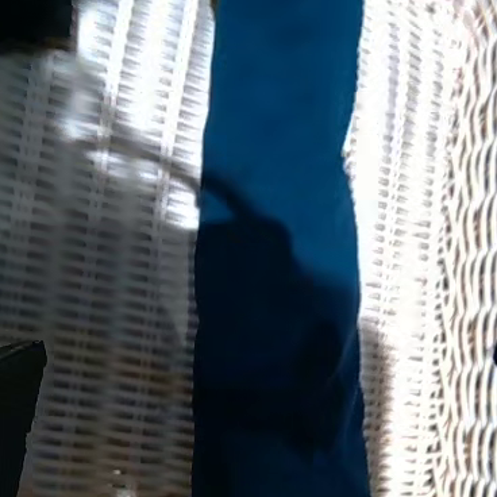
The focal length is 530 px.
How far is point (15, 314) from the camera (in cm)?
17.6
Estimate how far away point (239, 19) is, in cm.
18.6
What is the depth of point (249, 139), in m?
0.189
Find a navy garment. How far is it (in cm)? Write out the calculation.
Pixel: (303, 422)
Edges: (198, 312), (358, 305)
Apparent size = sqrt((358 - 198)^2 + (312 - 305)^2) = 160 px
Physical size: about 5.8 cm
Depth = focal length * physical size / apparent size = 530 * 5.8 / 160 = 19.2 cm
